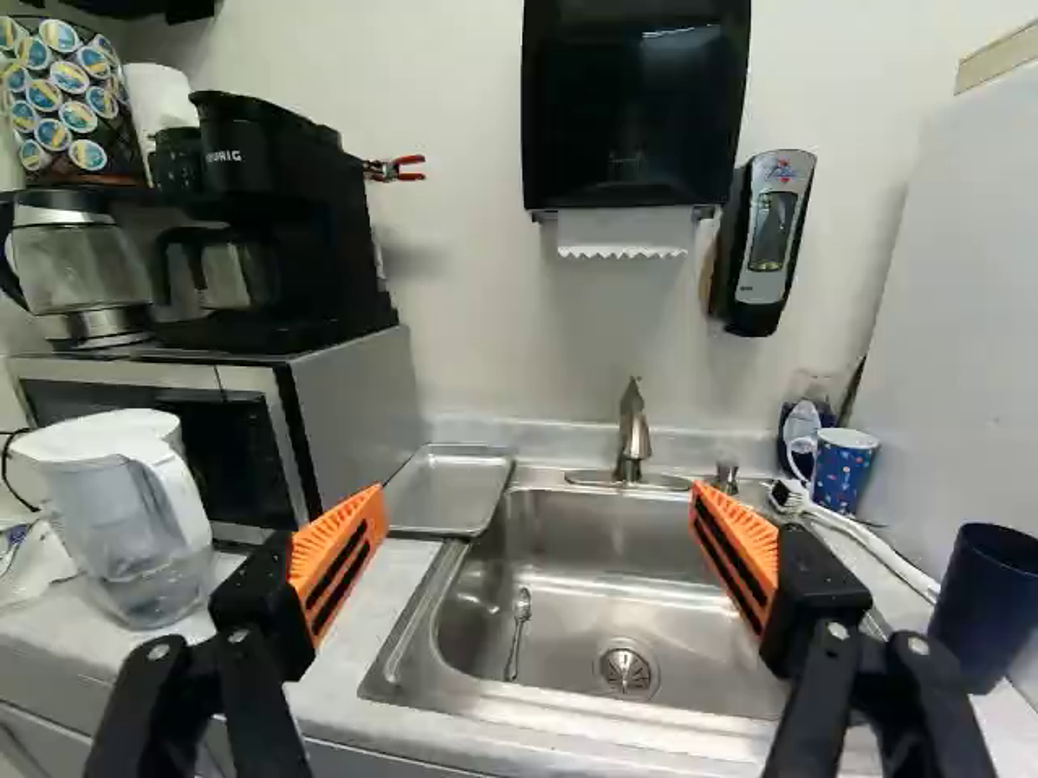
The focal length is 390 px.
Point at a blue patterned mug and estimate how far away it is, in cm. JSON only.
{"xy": [845, 453], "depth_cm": 64.8}
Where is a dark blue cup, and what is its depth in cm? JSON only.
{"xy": [970, 615], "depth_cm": 37.5}
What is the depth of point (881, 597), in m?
0.522
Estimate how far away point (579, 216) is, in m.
0.586
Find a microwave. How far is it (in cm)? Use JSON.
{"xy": [286, 433], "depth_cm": 51.2}
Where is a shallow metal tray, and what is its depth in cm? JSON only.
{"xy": [445, 495], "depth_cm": 76.2}
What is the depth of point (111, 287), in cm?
59.8
